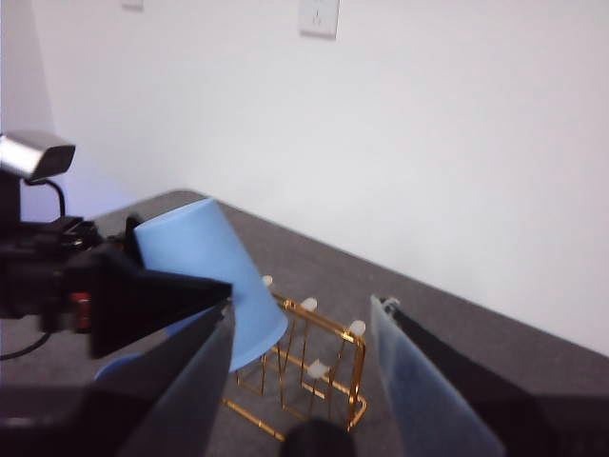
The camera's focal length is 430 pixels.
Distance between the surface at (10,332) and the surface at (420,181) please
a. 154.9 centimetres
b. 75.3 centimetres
b.

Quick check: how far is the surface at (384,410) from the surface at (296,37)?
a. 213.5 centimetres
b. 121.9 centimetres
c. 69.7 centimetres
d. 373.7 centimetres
c.

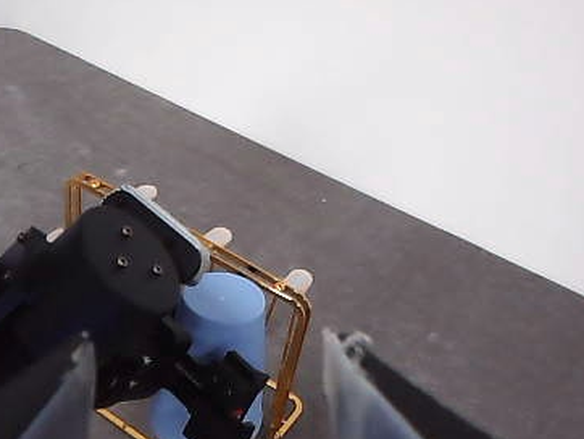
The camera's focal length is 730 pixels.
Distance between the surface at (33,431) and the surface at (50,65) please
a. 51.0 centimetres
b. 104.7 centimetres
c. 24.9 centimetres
b.

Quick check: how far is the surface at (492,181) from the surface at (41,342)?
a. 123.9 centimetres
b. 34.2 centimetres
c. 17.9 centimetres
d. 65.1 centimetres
d.

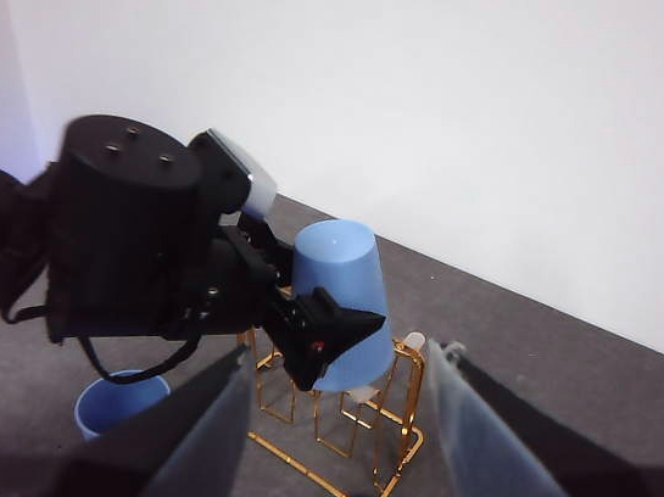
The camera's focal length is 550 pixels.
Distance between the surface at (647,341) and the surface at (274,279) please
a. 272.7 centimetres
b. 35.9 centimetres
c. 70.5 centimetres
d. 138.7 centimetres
c.

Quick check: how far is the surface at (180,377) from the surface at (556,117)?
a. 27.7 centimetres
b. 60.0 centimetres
b.

